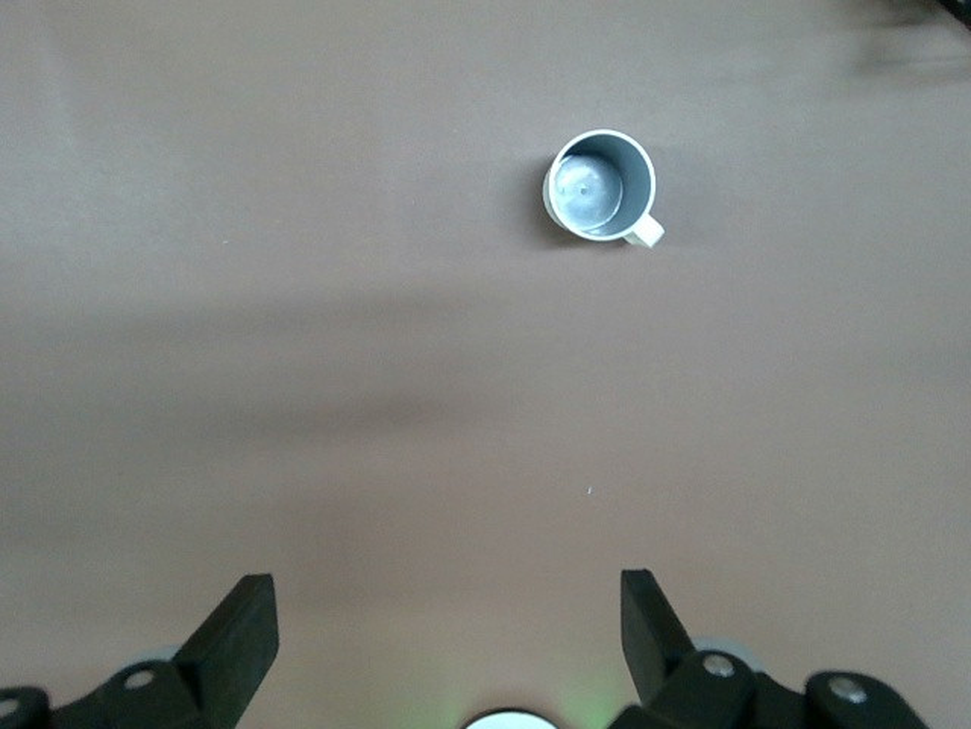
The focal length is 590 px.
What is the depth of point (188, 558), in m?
0.637
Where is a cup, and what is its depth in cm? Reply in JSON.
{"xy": [598, 186], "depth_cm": 53.0}
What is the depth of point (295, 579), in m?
0.641
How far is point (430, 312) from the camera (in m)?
0.565
